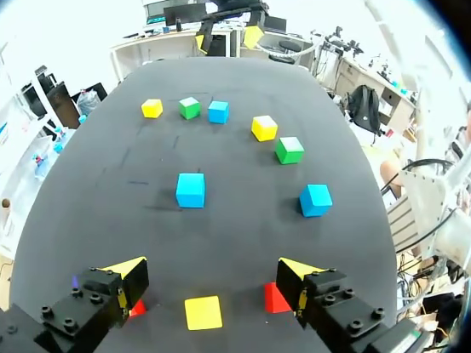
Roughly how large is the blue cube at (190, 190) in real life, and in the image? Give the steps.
True span: about 4.1 cm
Opposite edges: (190, 173), (190, 207)
Apparent span = 207 - 173 = 34 px
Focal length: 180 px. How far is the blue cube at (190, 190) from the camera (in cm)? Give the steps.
Distance = focal length * true span / apparent span = 180 * 4.1 / 34 = 21.7 cm
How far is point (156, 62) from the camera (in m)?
0.581
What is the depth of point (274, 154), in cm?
26.4
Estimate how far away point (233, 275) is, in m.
0.177
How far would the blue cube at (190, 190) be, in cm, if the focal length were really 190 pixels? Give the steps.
Distance = focal length * true span / apparent span = 190 * 4.1 / 34 = 22.9 cm
